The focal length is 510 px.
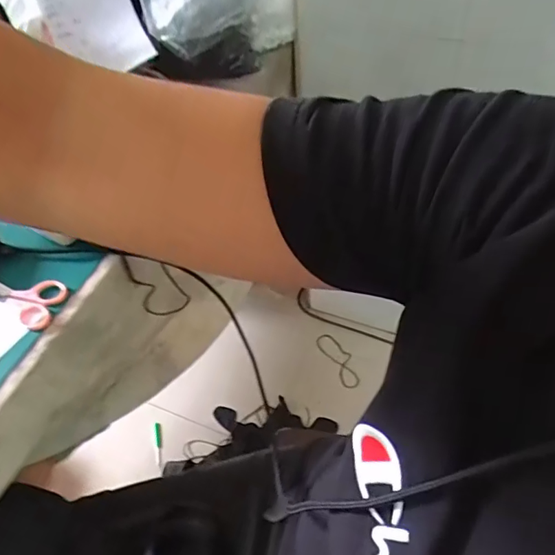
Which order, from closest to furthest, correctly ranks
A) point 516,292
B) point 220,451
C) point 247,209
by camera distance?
point 516,292 → point 247,209 → point 220,451

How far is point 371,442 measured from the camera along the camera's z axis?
0.268 metres

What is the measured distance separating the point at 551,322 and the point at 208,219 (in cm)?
15.1

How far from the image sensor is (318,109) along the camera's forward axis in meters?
0.234

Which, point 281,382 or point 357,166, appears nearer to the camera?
point 357,166

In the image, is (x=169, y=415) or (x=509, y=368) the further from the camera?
(x=169, y=415)

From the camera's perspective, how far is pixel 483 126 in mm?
206

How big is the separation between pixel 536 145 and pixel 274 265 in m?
0.124

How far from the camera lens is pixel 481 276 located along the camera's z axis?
0.666ft

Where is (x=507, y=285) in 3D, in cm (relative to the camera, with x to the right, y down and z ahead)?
(8.8, 0.3, 19.9)

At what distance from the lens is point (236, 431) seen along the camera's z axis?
1.220 meters

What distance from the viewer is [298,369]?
1.268 m

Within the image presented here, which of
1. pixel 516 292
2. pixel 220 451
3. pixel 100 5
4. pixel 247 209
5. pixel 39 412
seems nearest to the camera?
pixel 516 292

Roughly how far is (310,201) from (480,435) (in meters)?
0.121

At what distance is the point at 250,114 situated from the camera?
246 mm

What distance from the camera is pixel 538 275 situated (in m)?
0.194

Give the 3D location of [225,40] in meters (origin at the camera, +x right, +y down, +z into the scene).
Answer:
(-0.075, -0.335, 0.740)

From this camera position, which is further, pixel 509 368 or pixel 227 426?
pixel 227 426

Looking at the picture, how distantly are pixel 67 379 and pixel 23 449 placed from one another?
0.080m

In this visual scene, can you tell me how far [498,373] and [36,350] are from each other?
1.444ft

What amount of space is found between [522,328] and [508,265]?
27 mm

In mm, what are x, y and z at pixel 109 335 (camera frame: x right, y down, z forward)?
(-194, 67, 582)

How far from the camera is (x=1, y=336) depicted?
1.665 feet
